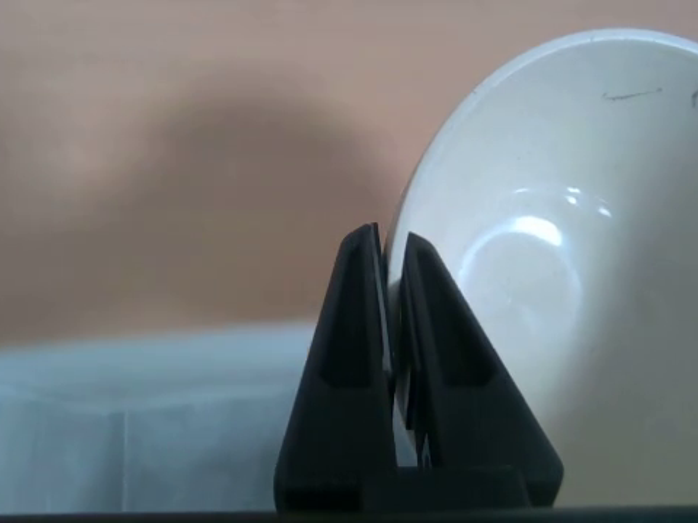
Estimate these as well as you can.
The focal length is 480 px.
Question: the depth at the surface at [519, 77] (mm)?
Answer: about 117 millimeters

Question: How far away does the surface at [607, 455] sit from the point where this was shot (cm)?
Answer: about 14 centimeters

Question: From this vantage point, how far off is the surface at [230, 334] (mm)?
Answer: about 228 millimeters

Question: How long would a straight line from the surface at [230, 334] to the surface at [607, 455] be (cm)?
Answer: about 16 centimeters

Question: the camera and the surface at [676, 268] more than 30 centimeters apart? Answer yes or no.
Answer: no

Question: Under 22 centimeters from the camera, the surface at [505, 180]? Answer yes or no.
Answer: yes

